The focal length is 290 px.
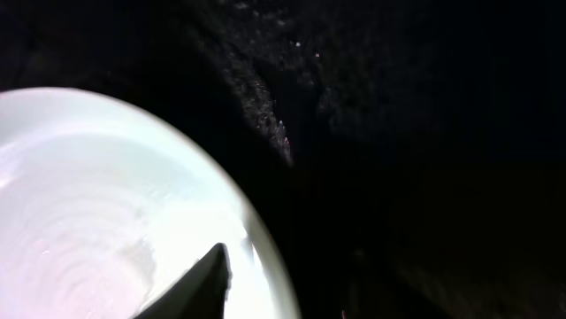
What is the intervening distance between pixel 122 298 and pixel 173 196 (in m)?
0.05

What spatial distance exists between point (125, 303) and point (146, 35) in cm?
11.0

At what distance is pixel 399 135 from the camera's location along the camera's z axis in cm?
9.8

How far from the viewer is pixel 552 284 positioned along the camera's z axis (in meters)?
0.09

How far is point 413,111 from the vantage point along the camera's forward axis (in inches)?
3.80

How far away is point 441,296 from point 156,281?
0.355 feet

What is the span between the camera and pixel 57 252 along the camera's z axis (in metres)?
0.12

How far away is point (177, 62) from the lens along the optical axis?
109 millimetres

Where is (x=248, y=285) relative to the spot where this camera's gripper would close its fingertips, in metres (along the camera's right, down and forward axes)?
(-0.012, 0.014, 0.014)

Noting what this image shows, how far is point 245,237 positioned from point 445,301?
74mm

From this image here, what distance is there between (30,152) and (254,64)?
0.342 feet

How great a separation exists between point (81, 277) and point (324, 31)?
141 millimetres

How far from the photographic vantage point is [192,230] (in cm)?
11.2

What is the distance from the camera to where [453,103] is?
0.09 meters

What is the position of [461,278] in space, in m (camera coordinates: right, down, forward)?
(0.062, 0.041, 0.098)

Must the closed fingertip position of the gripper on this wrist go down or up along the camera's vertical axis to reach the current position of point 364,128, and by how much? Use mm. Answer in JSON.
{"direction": "up", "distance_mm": 45}

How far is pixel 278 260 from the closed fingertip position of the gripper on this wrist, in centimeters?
1.2

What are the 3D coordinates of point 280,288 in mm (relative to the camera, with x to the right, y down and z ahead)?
(0, 49, 107)

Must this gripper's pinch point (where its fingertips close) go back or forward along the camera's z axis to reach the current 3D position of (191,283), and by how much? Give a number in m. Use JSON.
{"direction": "back", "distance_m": 0.027}

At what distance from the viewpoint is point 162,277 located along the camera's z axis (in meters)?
0.12

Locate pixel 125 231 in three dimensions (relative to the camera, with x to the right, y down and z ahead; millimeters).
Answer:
(-64, 30, 117)

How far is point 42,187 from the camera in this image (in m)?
0.12
